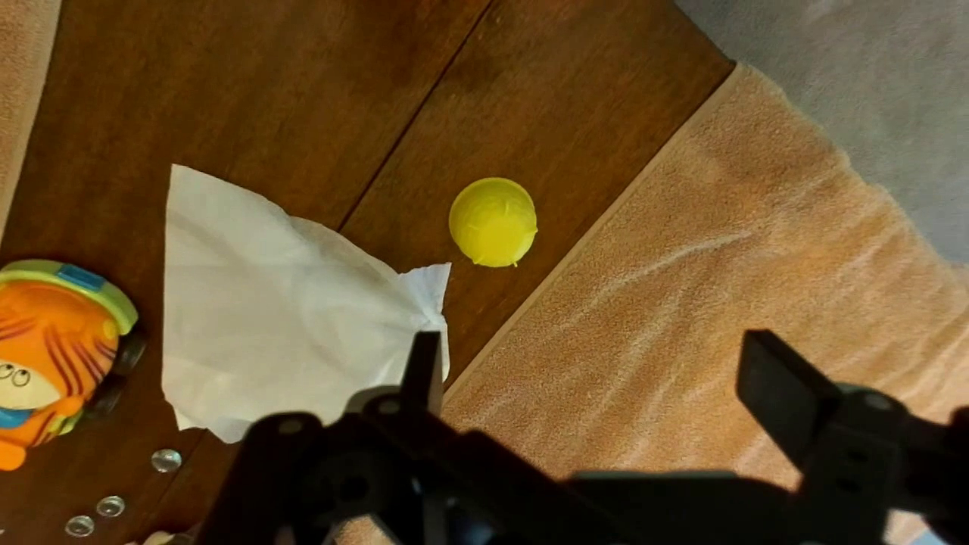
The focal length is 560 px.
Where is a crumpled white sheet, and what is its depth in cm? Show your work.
Position in the image: (287, 302)
Edges: (163, 303), (441, 310)
Span in the image = √((441 − 163)² + (310 − 303)²) = 278 px
Physical span ≈ 18.3 cm
Depth = focal length × physical span / span in the image = 560 × 18.3 / 278 = 36.9 cm
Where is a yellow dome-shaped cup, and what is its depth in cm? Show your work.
Position in the image: (493, 222)
Edges: (493, 177), (493, 267)
Span in the image = 267 − 177 = 90 px
Physical span ≈ 5.9 cm
Depth = focal length × physical span / span in the image = 560 × 5.9 / 90 = 36.7 cm
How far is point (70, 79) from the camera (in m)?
0.303
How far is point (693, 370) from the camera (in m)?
0.467
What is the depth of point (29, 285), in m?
0.325
